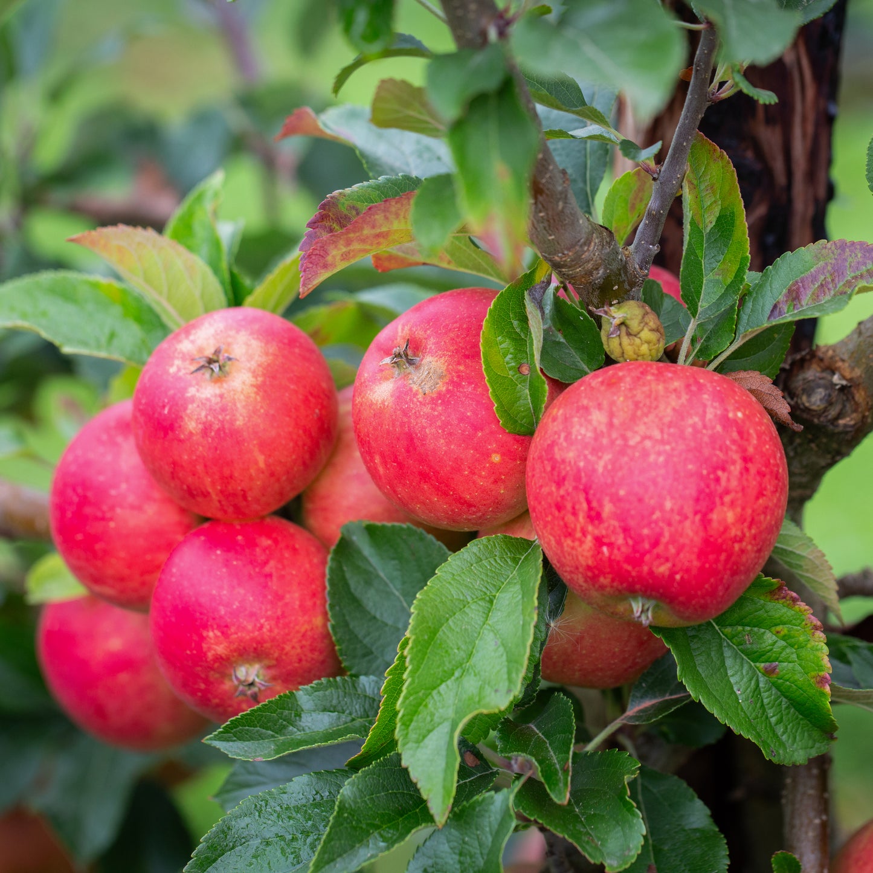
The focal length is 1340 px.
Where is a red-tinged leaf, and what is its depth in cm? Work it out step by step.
Pixel: (158, 272)
Endpoints: (86, 231), (219, 308)
Size in pixels = sqrt((219 - 86)**2 + (308 - 231)**2) = 154 px
Actual size ~ 5.5 cm
Depth = focal length * actual size / size in pixels = 1340 * 5.5 / 154 = 47.9 cm
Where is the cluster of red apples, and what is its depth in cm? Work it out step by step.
Pixel: (380, 456)
Endpoints: (60, 550), (783, 456)
Size in pixels = sqrt((783 - 60)**2 + (550 - 456)**2) = 729 px
Actual size ~ 22.9 cm
Depth = focal length * actual size / size in pixels = 1340 * 22.9 / 729 = 42.1 cm
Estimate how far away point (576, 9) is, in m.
0.30
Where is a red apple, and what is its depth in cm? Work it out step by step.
Pixel: (658, 490)
Endpoints: (595, 374), (721, 610)
Size in pixels = sqrt((721 - 595)**2 + (610 - 374)**2) = 268 px
Actual size ~ 6.9 cm
Depth = focal length * actual size / size in pixels = 1340 * 6.9 / 268 = 34.5 cm
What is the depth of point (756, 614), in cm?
37.5
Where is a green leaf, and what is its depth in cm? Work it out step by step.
Pixel: (464, 655)
Endpoints: (420, 786), (506, 537)
Size in pixels = sqrt((506 - 420)**2 + (786 - 537)**2) = 263 px
Actual size ~ 7.0 cm
Depth = focal length * actual size / size in pixels = 1340 * 7.0 / 263 = 35.7 cm
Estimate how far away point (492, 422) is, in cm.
37.8
